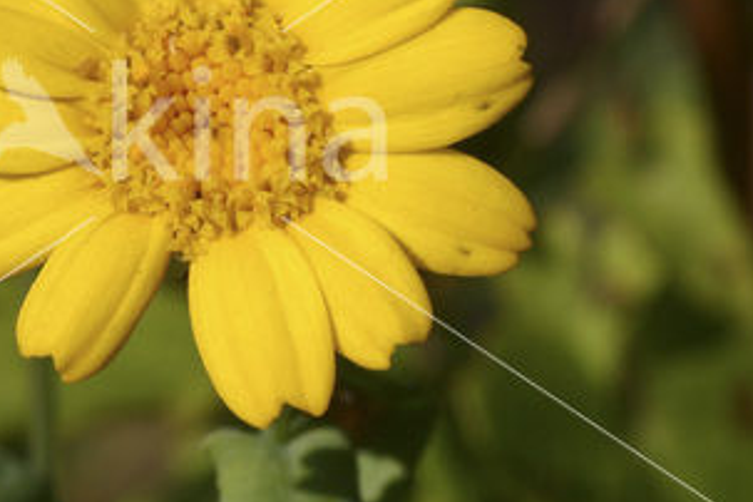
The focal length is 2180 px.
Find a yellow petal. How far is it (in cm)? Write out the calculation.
Pixel: (436, 83)
Endpoints: (334, 113), (523, 53)
Apparent size = √((523 - 334)² + (113 - 53)²) = 198 px
True size ≈ 1.3 cm
Depth = focal length × true size / apparent size = 2180 × 1.3 / 198 = 14.3 cm
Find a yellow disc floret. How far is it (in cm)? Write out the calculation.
Pixel: (212, 123)
Endpoints: (152, 8), (269, 224)
Apparent size = √((269 - 152)² + (224 - 8)²) = 246 px
True size ≈ 1.7 cm
Depth = focal length × true size / apparent size = 2180 × 1.7 / 246 = 15.1 cm
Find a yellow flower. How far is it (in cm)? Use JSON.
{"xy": [227, 115], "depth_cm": 15.1}
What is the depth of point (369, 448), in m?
0.14
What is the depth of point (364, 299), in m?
0.14
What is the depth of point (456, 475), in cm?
19.1
